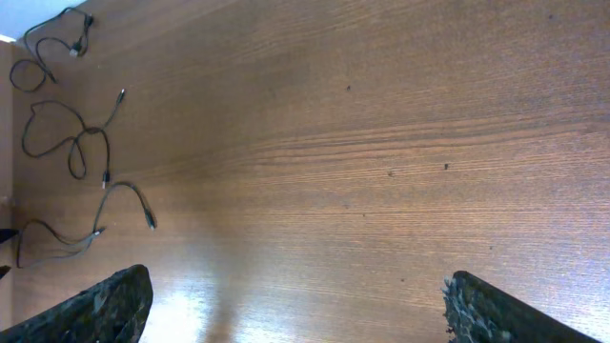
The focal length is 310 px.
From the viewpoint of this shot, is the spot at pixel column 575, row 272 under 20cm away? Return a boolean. false
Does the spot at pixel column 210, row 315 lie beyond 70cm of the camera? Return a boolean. false
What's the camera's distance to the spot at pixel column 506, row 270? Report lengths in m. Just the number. 0.314
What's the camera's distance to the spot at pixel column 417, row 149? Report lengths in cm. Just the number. 35.8
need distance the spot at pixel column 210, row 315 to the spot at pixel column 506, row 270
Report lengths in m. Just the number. 0.411
